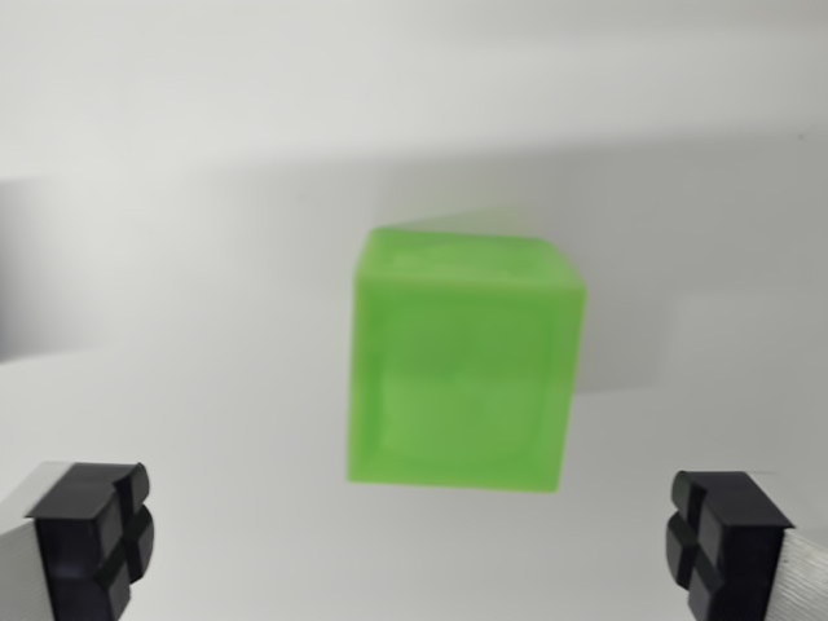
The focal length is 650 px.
A gripper closing on the green cube needs an opening of about 0.05m.
The scene depth at the green cube is 0.15m.
